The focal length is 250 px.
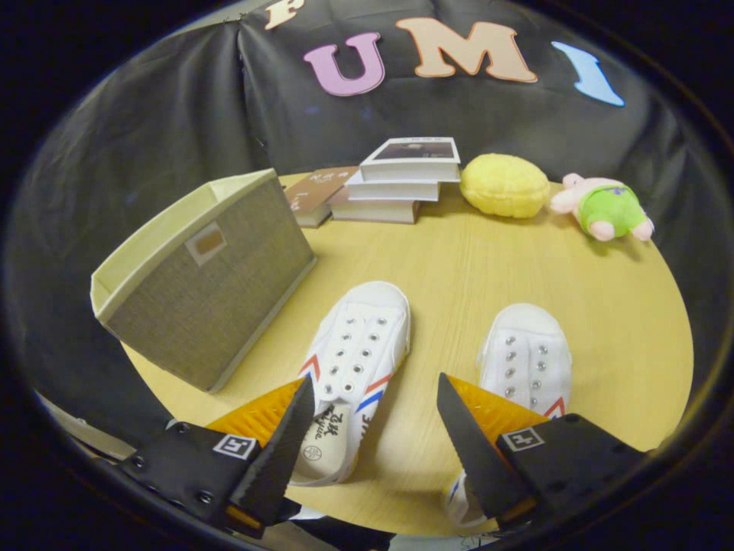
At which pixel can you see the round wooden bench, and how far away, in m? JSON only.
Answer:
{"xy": [478, 268], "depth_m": 0.317}

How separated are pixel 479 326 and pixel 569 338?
11.5 cm

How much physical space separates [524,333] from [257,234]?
0.299 metres

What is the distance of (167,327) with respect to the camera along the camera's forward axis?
0.598ft

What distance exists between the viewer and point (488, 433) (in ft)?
0.233

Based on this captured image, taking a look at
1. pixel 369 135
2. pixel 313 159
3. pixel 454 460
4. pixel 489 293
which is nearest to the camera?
pixel 454 460

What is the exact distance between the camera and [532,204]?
0.345 metres

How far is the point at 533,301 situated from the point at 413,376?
0.180 meters

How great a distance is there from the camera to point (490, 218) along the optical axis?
39.5 cm

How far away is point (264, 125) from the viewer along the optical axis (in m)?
0.815

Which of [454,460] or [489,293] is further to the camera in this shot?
[489,293]

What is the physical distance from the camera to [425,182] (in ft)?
1.253

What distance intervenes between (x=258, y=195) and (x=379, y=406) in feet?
0.949

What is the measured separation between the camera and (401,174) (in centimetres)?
39.0

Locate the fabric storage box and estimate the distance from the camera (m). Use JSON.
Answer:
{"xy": [210, 283], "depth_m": 0.226}

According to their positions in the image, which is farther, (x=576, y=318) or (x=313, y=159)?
(x=313, y=159)

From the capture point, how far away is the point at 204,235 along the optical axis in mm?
207

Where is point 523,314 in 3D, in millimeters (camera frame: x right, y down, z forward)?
(141, 39, 192)

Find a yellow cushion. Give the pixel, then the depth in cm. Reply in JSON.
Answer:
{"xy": [505, 184], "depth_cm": 34.2}

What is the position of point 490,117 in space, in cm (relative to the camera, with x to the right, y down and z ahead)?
(35.6, -54.4, 53.1)
